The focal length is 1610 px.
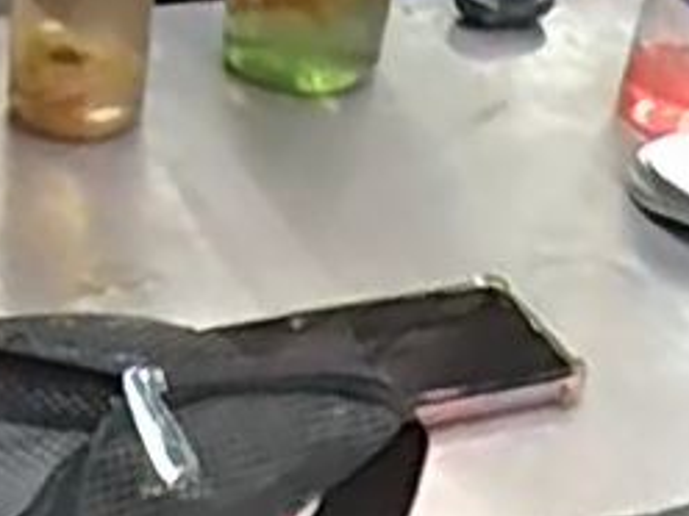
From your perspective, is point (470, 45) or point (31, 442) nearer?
point (31, 442)

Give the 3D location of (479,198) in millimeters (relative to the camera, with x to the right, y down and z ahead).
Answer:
(66, -30, 804)

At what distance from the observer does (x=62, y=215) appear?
2.480 feet

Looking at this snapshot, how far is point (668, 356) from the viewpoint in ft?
2.373

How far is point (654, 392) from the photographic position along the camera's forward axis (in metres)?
0.697

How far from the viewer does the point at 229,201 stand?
787 mm

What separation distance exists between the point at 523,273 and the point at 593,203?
0.080m

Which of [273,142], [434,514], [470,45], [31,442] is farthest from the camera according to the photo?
[470,45]

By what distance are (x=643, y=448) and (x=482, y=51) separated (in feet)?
1.244

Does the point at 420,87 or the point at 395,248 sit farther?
the point at 420,87

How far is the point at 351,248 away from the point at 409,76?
8.14 inches

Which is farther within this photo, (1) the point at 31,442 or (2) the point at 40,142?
(2) the point at 40,142

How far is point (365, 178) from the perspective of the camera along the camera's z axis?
0.818m

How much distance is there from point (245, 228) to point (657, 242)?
0.202 m

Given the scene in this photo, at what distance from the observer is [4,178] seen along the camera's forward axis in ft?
2.532

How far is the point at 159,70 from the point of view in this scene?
84.5 cm

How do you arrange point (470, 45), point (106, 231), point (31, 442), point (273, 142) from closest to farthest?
point (31, 442) < point (106, 231) < point (273, 142) < point (470, 45)

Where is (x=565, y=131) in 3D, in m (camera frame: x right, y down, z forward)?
(0.120, -0.069, 0.892)

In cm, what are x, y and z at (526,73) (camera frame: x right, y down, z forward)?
(10.7, -11.0, 96.3)

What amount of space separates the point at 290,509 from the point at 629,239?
12.78 inches

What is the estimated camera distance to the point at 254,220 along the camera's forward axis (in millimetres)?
775

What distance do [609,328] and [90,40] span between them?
291 millimetres

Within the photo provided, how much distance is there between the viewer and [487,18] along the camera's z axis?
99.2cm
